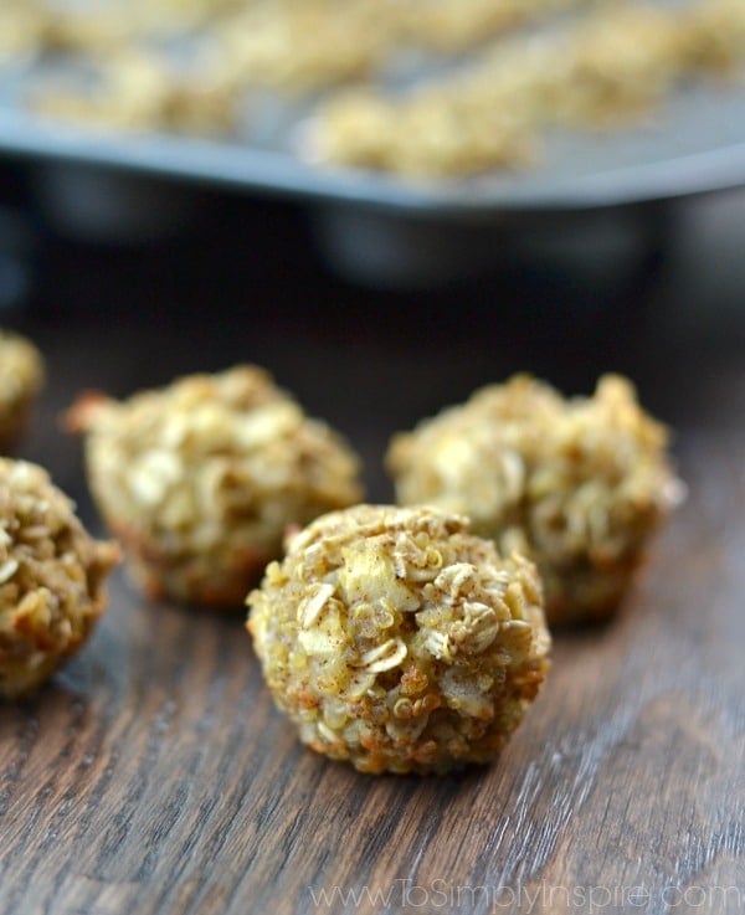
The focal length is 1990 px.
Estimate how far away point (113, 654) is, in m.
0.34
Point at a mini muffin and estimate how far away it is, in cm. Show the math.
Position in the image: (400, 640)
Opposite edges: (253, 592), (541, 682)
Size in pixels = √((541 - 253)² + (682 - 592)²) = 302 px
True size ≈ 4.5 cm
Depth = focal length · true size / size in pixels = 1990 · 4.5 / 302 = 29.7 cm
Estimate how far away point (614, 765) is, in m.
0.31
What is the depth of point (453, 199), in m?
0.39
